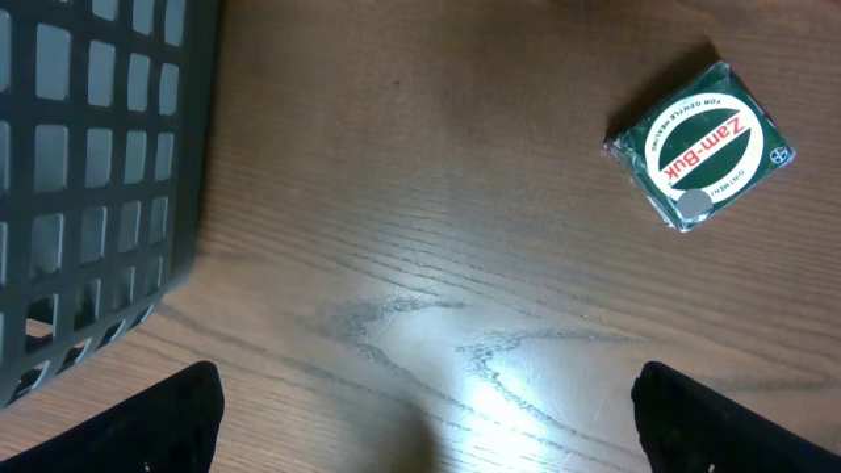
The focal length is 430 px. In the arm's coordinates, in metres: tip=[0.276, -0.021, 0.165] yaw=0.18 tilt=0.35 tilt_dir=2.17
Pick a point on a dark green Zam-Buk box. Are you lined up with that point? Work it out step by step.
Dark green Zam-Buk box: pixel (704, 146)
Spot straight below the gripper: (463, 251)
Offset right in the image ≈ 0.123 m
Offset up in the image ≈ 0.064 m
Image right, in the arm's axes = (cos(yaw), sin(yaw)) = (cos(0.18), sin(0.18)) = (0.984, 0.179)
Image up, in the arm's axes = (-sin(yaw), cos(yaw)) = (-0.179, 0.984)
Move = offset right · image right + offset up · image up = 0.123 · (0.984, 0.179) + 0.064 · (-0.179, 0.984) = (0.110, 0.085) m
Goal = tip + move = (0.276, -0.021) + (0.110, 0.085) = (0.386, 0.064) m
Distance to move = √(0.110² + 0.085²) = 0.139 m
Lined up (within 0.02 m)? 0.139 ≥ 0.02, so no
